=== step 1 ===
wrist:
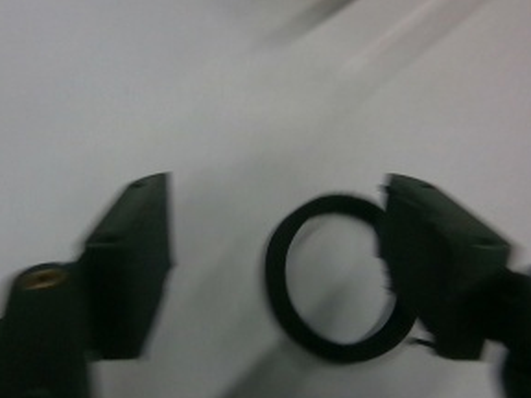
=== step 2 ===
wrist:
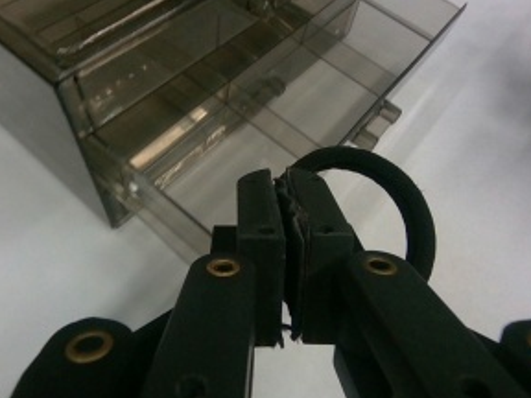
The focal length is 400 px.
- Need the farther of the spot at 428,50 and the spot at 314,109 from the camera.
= spot at 314,109
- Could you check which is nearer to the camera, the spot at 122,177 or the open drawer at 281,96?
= spot at 122,177
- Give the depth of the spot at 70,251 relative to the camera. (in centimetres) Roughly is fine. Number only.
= 20
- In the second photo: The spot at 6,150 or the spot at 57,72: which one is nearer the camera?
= spot at 57,72
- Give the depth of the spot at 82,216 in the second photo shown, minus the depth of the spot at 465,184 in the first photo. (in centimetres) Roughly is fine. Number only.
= 7
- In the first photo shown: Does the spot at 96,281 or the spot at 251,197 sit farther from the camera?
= spot at 251,197
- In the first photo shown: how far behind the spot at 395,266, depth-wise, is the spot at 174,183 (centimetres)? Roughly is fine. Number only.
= 4
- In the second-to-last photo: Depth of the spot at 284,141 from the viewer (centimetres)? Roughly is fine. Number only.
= 14
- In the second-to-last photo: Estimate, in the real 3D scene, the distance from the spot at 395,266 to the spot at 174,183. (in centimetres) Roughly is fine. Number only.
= 8
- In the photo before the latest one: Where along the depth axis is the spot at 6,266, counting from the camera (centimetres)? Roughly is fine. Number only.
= 12
